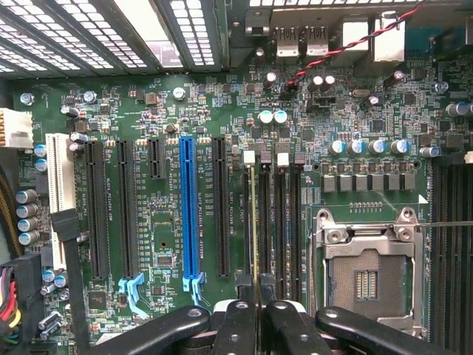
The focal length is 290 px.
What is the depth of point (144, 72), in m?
0.186
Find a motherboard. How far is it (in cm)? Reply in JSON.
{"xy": [202, 180], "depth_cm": 19.2}
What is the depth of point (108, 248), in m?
0.194
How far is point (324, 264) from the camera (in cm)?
19.1
